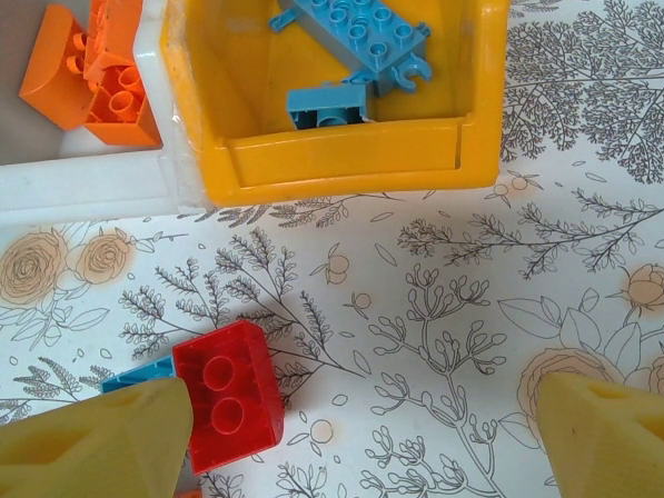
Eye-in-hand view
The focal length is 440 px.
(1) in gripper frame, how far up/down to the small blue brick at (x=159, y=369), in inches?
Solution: Down by 1.9 inches
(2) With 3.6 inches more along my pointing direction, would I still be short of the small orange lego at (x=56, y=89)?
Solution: Yes
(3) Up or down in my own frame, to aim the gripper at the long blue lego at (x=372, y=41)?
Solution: Up
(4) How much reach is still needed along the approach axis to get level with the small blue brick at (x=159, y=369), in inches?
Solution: 2.4 inches
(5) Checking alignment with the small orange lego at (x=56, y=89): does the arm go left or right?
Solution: Left
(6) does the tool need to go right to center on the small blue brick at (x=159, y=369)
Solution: No
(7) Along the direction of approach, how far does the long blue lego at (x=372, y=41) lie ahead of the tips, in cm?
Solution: 16.4 centimeters
